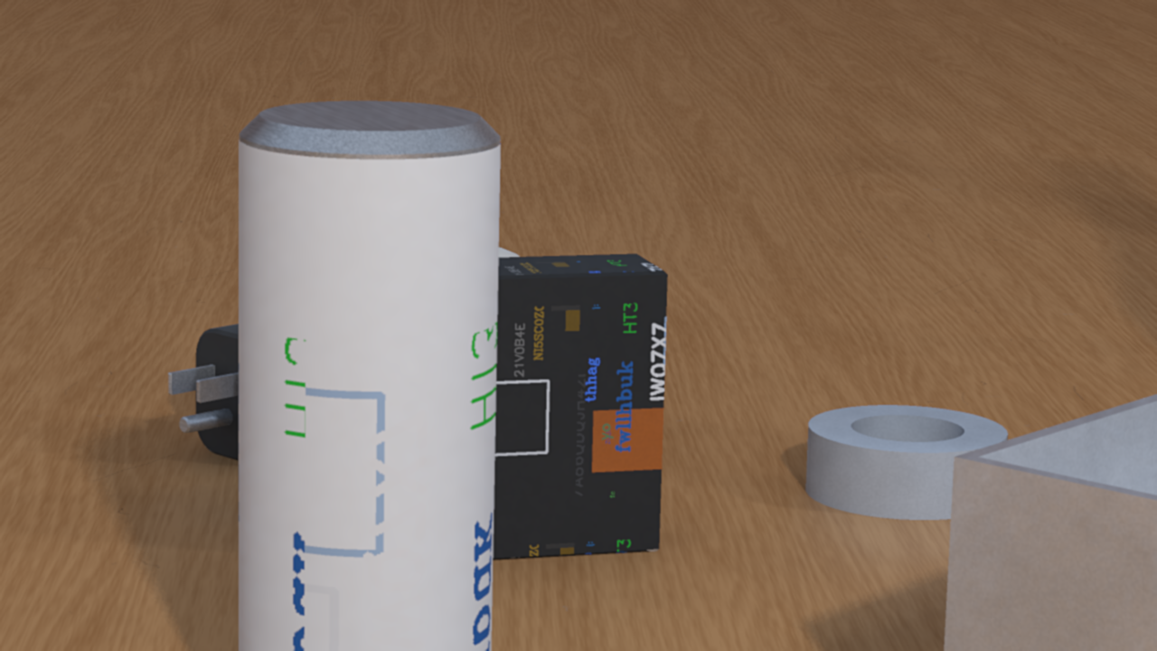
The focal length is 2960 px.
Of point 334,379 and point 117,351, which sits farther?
point 117,351

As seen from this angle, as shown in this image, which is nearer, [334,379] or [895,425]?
[334,379]

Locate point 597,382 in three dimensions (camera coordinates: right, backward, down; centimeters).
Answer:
(0.5, -76.0, 1.5)

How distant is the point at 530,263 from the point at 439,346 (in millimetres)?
179

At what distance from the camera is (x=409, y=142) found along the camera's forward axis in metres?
0.579

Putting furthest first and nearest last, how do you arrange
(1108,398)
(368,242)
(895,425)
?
(1108,398), (895,425), (368,242)

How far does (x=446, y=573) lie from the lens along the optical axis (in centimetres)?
60.0

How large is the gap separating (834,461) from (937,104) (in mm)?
883

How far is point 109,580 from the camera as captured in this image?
73.9cm

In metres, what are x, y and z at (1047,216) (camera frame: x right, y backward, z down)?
(0.208, -1.310, -0.048)

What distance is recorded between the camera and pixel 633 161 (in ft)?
4.723

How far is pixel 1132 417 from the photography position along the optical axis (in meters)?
0.628

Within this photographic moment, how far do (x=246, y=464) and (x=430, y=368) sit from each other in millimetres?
46

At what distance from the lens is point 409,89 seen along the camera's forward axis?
1.684m

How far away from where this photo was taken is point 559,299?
0.753 metres

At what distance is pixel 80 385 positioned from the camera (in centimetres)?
94.5

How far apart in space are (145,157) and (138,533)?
654mm

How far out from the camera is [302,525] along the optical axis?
59.4 centimetres

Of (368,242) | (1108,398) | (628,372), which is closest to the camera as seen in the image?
(368,242)

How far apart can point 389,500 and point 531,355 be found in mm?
168

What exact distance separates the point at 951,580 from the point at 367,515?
4.61 inches

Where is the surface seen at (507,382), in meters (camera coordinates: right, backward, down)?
(-0.018, -0.754, 0.014)
